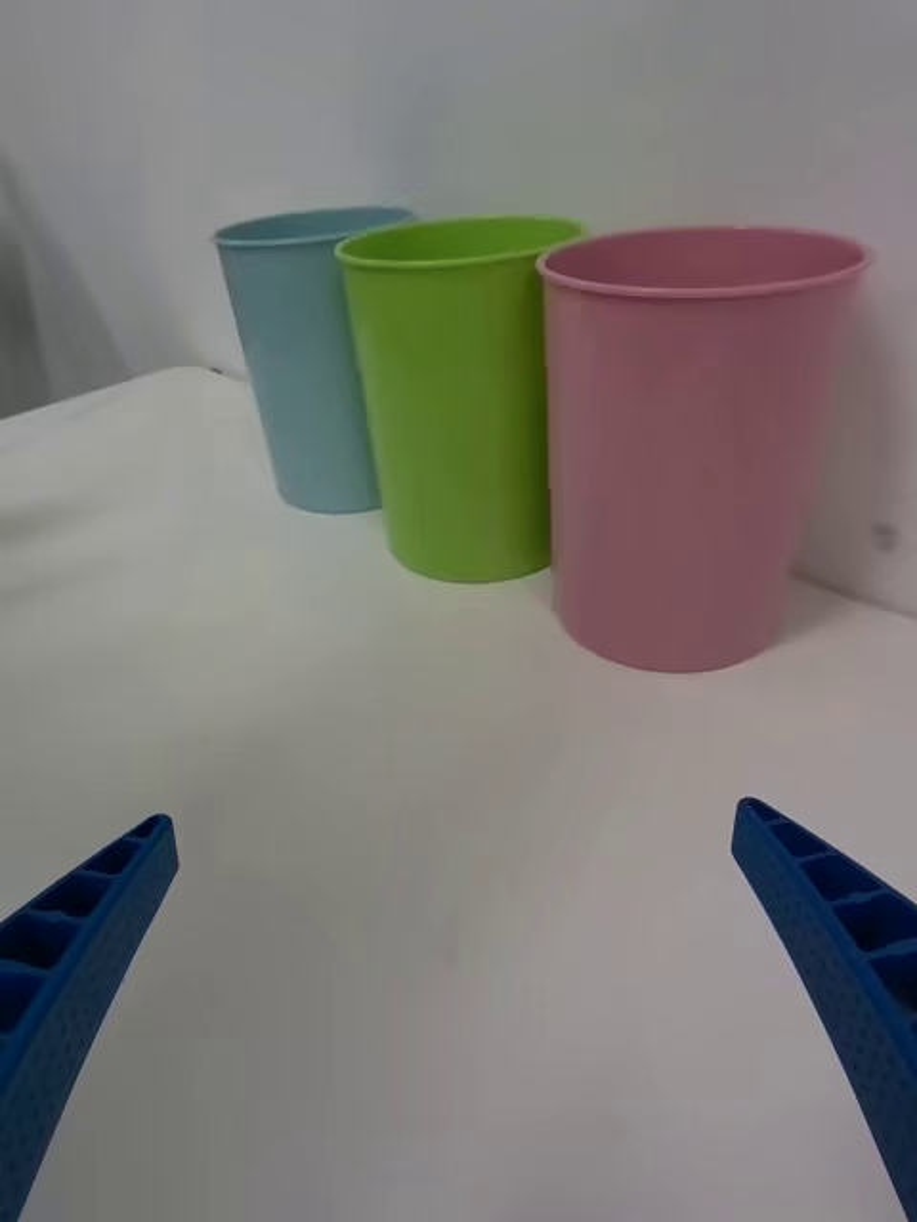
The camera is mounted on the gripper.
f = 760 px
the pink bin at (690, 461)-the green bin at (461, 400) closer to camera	the pink bin
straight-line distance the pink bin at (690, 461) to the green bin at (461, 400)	15.9 centimeters
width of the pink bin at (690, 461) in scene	14.9 centimeters
